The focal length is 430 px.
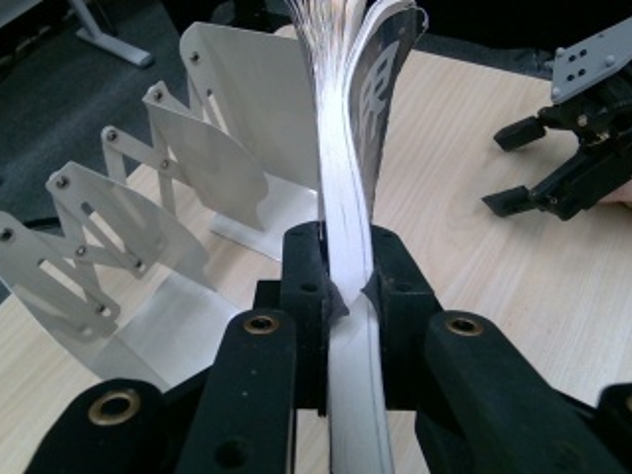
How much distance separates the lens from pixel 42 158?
154.2cm

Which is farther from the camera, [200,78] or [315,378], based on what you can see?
[200,78]

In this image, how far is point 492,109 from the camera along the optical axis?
18.29 inches

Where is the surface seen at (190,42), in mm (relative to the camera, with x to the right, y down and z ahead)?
(-98, -152, 329)

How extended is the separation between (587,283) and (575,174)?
0.091 metres

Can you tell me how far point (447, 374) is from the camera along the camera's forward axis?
0.066 metres

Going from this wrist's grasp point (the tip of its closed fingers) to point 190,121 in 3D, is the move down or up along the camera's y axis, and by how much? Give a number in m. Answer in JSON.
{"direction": "up", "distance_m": 0.088}

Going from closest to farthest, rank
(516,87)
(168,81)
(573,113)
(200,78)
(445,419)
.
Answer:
(445,419)
(573,113)
(200,78)
(516,87)
(168,81)

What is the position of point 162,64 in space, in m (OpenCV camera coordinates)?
(-0.646, -0.728, 1.776)

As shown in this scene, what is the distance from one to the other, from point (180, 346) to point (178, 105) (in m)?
0.202

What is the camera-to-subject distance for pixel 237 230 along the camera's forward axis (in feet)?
1.386

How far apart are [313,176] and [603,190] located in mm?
235

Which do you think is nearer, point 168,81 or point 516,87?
point 516,87

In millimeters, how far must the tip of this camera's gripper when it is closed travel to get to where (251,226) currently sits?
292

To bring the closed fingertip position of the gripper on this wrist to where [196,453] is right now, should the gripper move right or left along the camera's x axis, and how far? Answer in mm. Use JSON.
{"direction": "left", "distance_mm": 19}

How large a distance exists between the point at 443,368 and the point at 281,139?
347 mm

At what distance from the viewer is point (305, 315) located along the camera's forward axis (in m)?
0.080

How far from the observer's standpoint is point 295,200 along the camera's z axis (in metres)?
0.433

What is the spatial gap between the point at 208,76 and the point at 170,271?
0.183m

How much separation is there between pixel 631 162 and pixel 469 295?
0.479 ft

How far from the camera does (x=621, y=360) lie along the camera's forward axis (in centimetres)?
31.4

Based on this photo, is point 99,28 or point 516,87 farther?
point 99,28

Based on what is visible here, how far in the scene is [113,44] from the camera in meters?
1.855

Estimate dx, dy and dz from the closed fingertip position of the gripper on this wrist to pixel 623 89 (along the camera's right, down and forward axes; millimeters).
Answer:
(195, -104, 172)

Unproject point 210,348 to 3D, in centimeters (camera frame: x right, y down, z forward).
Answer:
(-9.0, 9.4, 35.9)

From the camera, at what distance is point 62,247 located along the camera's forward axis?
0.302 metres

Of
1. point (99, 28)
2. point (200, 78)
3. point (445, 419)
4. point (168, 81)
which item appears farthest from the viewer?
point (99, 28)
